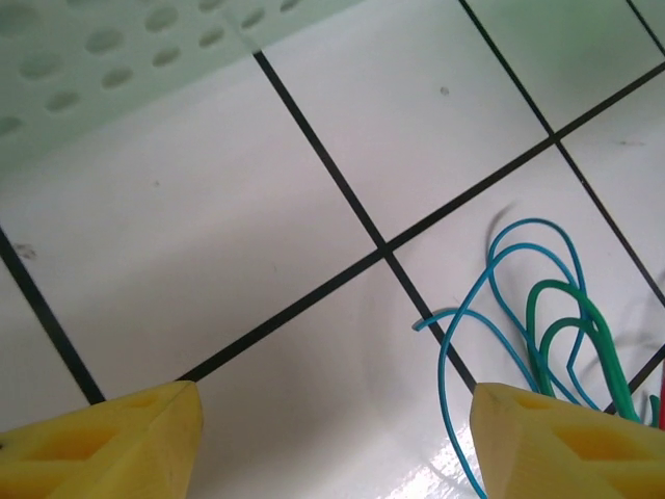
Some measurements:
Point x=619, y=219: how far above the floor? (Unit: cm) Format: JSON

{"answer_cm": 0.0}

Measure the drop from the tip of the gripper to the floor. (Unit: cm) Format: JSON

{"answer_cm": 3.8}

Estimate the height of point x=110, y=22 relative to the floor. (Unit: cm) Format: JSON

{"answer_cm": 4.5}

